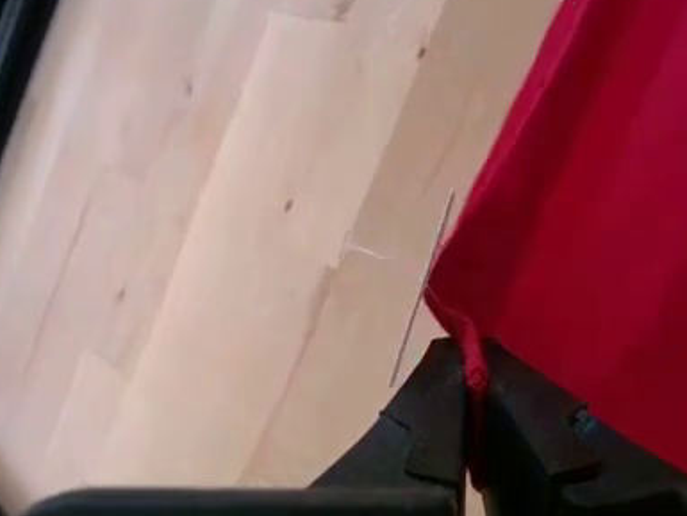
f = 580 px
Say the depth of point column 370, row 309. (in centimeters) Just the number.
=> 23.4
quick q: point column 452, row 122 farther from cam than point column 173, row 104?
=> no
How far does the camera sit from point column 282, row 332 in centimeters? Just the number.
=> 25.8
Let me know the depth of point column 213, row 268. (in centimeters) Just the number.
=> 29.0
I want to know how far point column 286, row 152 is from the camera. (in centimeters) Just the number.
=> 27.3
